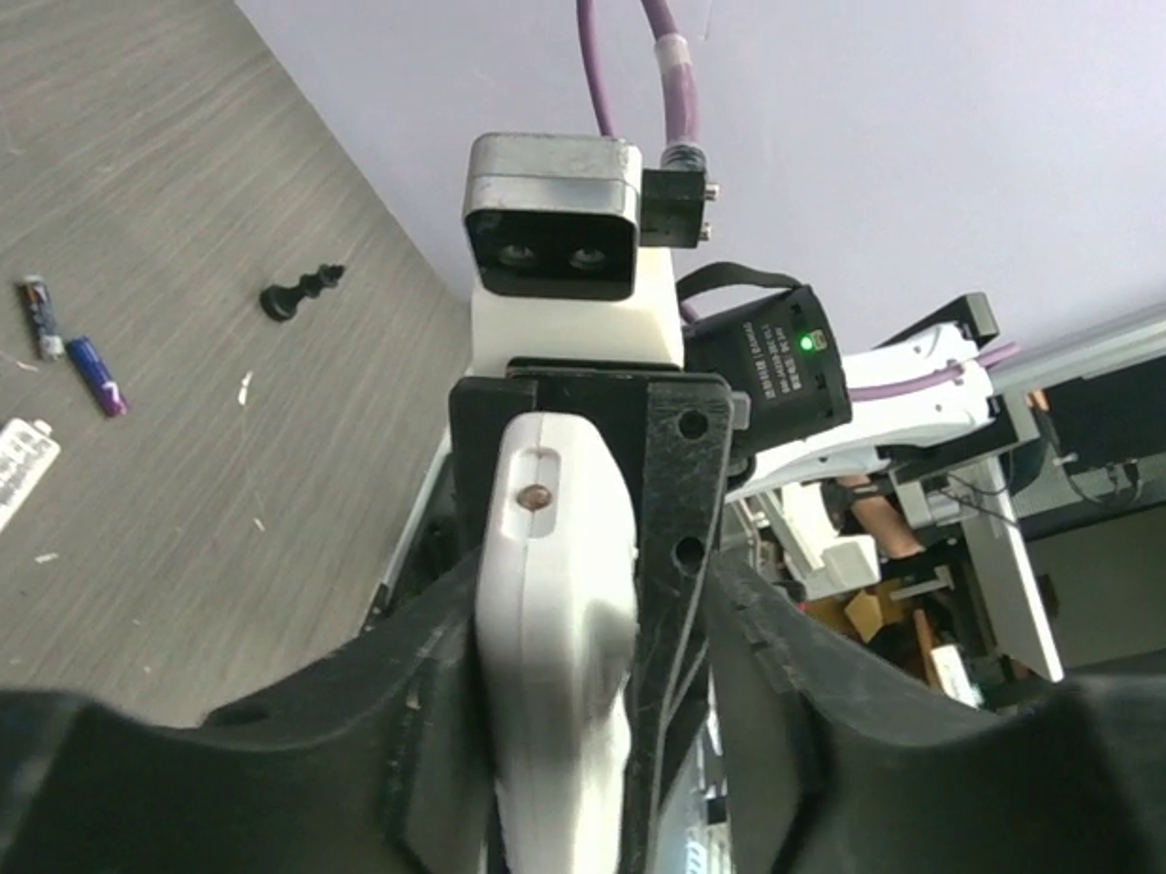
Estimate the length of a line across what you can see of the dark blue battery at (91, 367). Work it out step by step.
Physical span ≈ 4.3 cm
Endpoints: (74, 340), (120, 413)
Span in pixels = √((120 − 74)² + (413 − 340)²) = 86 px
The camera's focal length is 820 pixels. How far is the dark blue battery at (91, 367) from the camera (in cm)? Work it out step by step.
Distance = focal length × physical span / span in pixels = 820 × 4.3 / 86 = 41.0 cm
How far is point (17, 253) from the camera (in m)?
0.408
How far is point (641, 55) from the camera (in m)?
0.663
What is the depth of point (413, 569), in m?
0.584
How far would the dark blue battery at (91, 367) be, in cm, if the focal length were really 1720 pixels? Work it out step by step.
Distance = focal length × physical span / span in pixels = 1720 × 4.3 / 86 = 86.0 cm
